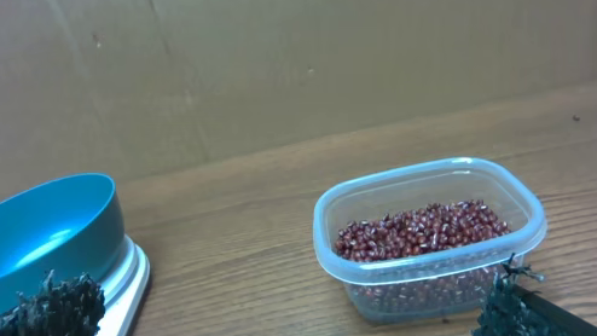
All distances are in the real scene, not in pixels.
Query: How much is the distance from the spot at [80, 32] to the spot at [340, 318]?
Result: Just about 52.3 centimetres.
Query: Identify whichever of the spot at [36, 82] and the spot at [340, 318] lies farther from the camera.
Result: the spot at [36, 82]
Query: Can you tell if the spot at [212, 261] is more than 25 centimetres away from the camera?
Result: Yes.
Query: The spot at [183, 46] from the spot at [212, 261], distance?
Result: Close to 32.0 centimetres.
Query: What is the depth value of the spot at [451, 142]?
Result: The depth is 52.2 centimetres.
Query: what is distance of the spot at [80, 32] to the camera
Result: About 55.1 centimetres.
